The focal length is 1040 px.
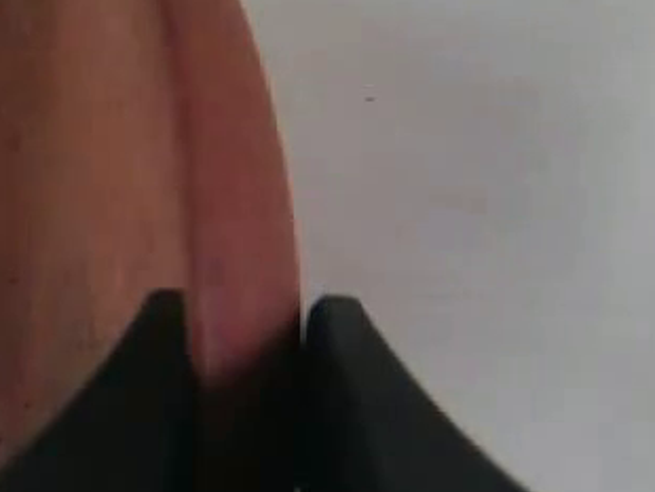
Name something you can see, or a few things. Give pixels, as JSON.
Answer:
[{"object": "reddish-brown plate", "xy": [110, 131]}]

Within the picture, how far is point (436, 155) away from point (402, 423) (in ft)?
0.506

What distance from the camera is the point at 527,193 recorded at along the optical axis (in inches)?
9.38

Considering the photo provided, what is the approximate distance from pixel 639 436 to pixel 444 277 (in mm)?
52

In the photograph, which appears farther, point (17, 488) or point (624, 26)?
point (624, 26)

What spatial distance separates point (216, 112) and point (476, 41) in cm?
14.8

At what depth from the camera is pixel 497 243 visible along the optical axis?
0.241 metres

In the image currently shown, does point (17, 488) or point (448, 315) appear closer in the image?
point (17, 488)

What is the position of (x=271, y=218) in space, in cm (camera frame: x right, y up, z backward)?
(-0.5, 0.3, -10.0)

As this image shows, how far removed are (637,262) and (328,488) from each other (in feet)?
0.504

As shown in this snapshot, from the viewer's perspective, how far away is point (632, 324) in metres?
0.238

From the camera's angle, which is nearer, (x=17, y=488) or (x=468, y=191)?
(x=17, y=488)

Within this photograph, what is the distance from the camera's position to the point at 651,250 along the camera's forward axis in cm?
23.5

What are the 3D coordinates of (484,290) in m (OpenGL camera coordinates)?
(0.035, -0.010, -0.243)

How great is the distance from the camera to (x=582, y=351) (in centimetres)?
24.0

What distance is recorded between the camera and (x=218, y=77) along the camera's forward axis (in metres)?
0.101

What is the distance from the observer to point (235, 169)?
0.323 ft

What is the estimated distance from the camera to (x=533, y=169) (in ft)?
0.779
